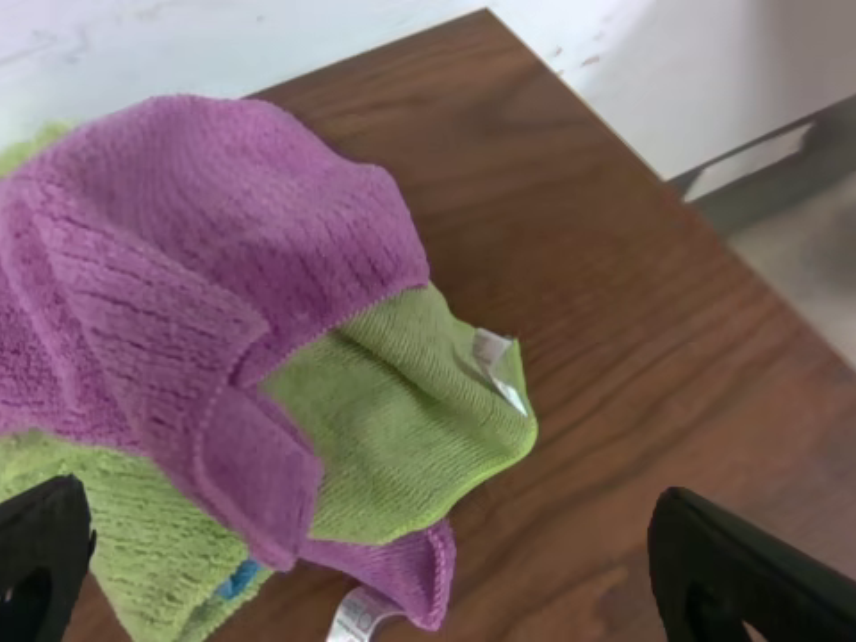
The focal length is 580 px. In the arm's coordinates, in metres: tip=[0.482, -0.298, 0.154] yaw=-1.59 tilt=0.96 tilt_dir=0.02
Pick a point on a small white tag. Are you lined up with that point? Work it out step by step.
Small white tag: pixel (364, 609)
Going straight down, the gripper lands at: (383, 598)
Error right in the image ≈ -0.008 m
Error up in the image ≈ -0.003 m
Image right, in the arm's axes = (cos(yaw), sin(yaw)) = (cos(-1.59), sin(-1.59)) = (-0.019, -1.000)
Image up, in the arm's axes = (-sin(yaw), cos(yaw)) = (1.000, -0.019)
Move = error right × image right + error up × image up = -0.008 × (-0.019, -1.000) + (-0.003) × (1.000, -0.019) = (-0.003, 0.008) m
Target = tip + move = (0.482, -0.298) + (-0.003, 0.008) = (0.479, -0.290) m
Distance to move = √((-0.003)² + 0.008²) = 0.009 m
Lined up (within 0.02 m)? 0.009 < 0.02, so yes
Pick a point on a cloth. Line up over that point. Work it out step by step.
Cloth: pixel (95, 309)
Going straight down, the gripper lands at: (383, 598)
Error right in the image ≈ -0.071 m
Error up in the image ≈ 0.058 m
Image right, in the arm's axes = (cos(yaw), sin(yaw)) = (cos(-1.59), sin(-1.59)) = (-0.019, -1.000)
Image up, in the arm's axes = (-sin(yaw), cos(yaw)) = (1.000, -0.019)
Move = error right × image right + error up × image up = -0.071 × (-0.019, -1.000) + 0.058 × (1.000, -0.019) = (0.059, 0.070) m
Target = tip + move = (0.482, -0.298) + (0.059, 0.070) = (0.541, -0.228) m
Distance to move = √(0.059² + 0.070²) = 0.092 m
Already lined up (within 0.02 m)? 0.092 ≥ 0.02, so no
